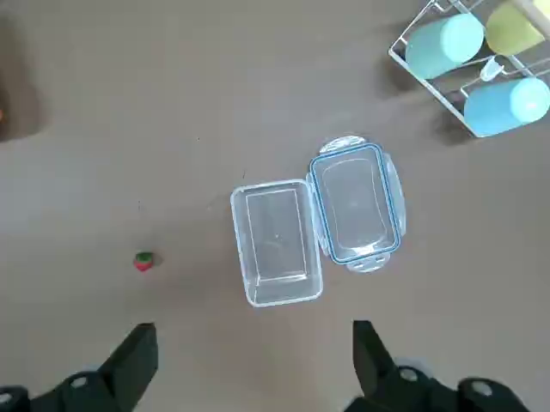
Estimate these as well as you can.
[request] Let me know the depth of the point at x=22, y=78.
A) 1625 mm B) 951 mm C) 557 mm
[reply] C
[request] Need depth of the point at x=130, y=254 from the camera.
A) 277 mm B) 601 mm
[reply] B
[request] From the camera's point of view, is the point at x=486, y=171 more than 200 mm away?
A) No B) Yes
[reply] B
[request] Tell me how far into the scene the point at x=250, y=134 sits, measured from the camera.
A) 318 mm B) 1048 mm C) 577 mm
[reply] C
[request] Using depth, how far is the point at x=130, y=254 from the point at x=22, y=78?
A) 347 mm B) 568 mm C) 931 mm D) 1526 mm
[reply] A
